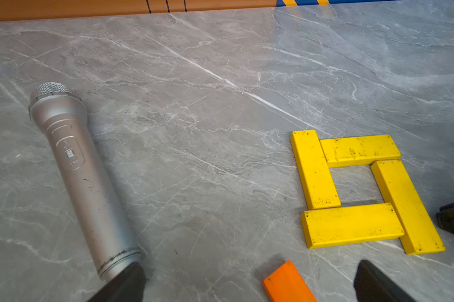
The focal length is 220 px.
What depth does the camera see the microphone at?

22.3cm

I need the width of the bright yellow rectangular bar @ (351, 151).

3.3cm

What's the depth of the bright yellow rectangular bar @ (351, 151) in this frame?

25.0cm

